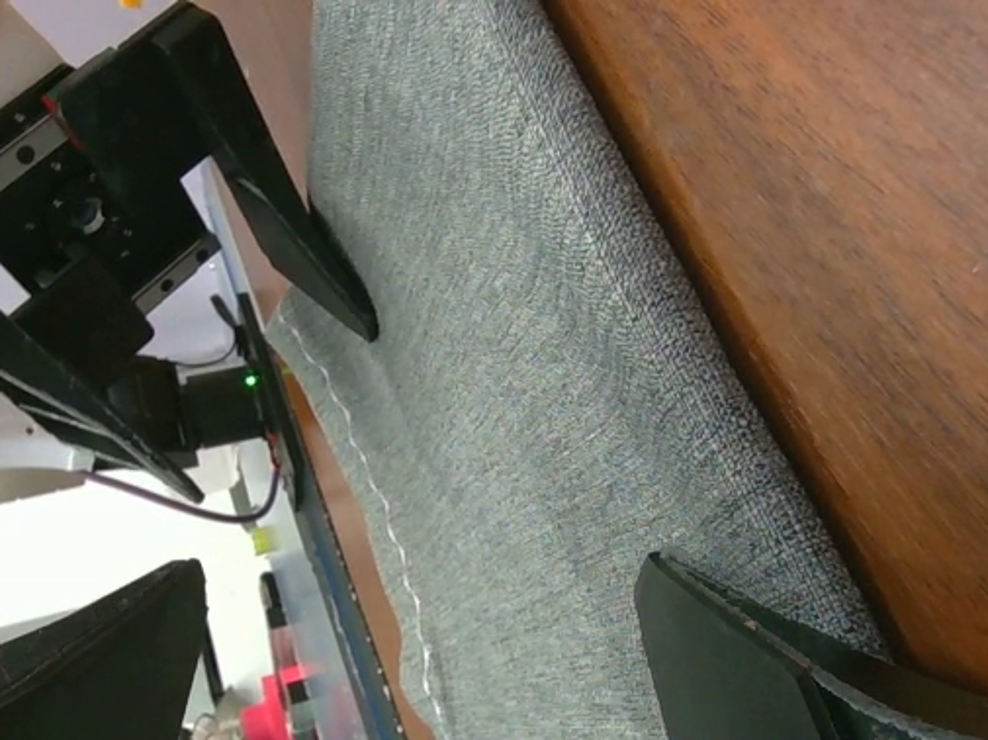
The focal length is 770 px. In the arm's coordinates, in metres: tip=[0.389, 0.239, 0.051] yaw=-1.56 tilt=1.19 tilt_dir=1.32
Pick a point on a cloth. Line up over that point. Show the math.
Cloth: at (544, 421)
Where the gripper would land: (599, 523)
Offset right in the image ≈ -0.025 m
Offset up in the image ≈ 0.010 m
Image right, in the arm's axes = (cos(yaw), sin(yaw)) = (cos(-1.56), sin(-1.56)) = (0.011, -1.000)
Image up, in the arm's axes = (-sin(yaw), cos(yaw)) = (1.000, 0.011)
Move = offset right × image right + offset up × image up = -0.025 × (0.011, -1.000) + 0.010 × (1.000, 0.011) = (0.010, 0.025) m
New position = tip + move = (0.389, 0.239) + (0.010, 0.025) = (0.399, 0.264) m
Length of the move = √(0.010² + 0.025²) = 0.027 m
Lined up before moving (within 0.02 m)? 0.027 ≥ 0.02, so no
